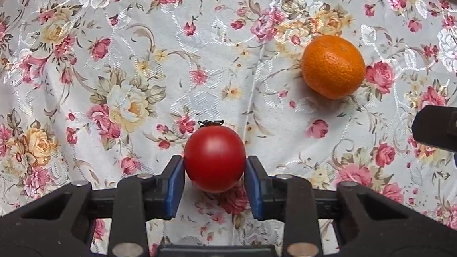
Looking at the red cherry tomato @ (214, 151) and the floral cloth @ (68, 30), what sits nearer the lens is the red cherry tomato.
